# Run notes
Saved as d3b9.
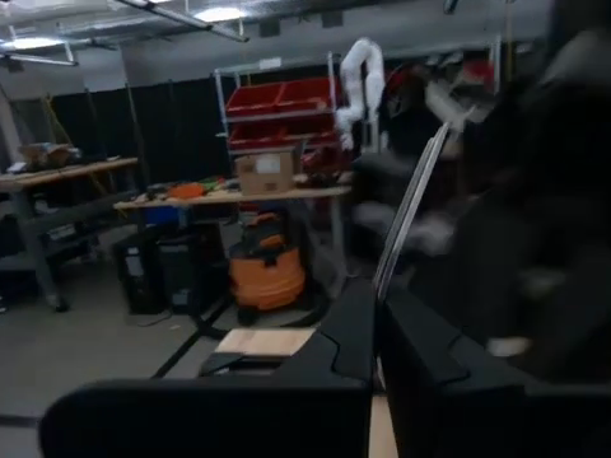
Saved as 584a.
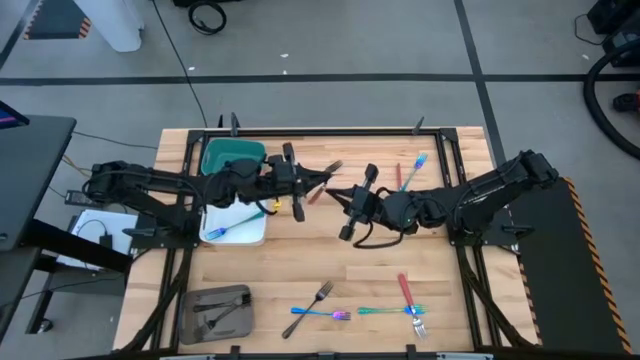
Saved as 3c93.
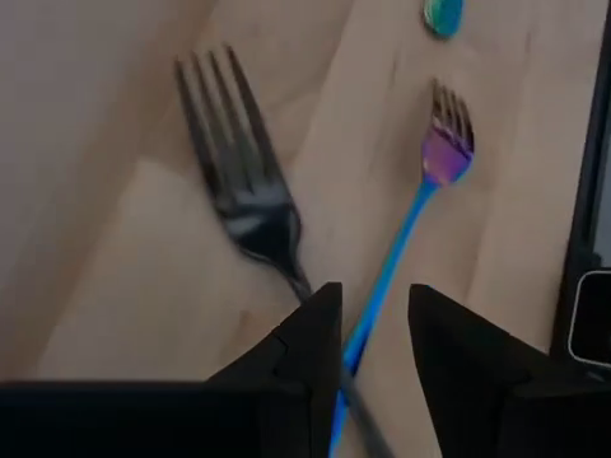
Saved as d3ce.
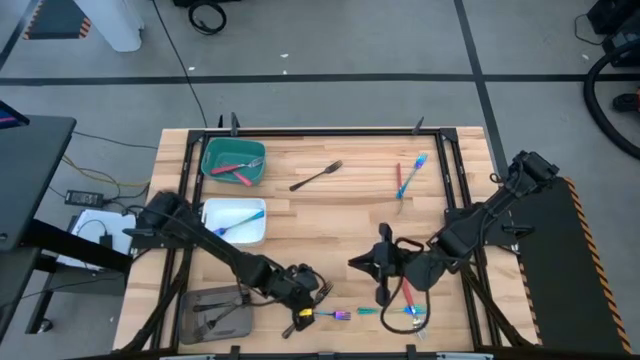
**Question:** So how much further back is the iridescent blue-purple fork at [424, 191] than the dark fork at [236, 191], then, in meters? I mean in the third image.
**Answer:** 0.03 m.

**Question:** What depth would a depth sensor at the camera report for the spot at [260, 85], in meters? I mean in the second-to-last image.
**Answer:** 0.15 m.

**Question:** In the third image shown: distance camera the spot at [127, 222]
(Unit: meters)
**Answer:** 0.13 m.

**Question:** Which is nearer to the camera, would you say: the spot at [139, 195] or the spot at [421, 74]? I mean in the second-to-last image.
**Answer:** The spot at [139, 195].

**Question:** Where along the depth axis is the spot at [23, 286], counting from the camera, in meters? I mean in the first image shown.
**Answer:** 3.50 m.

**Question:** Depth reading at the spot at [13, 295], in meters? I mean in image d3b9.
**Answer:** 3.45 m.

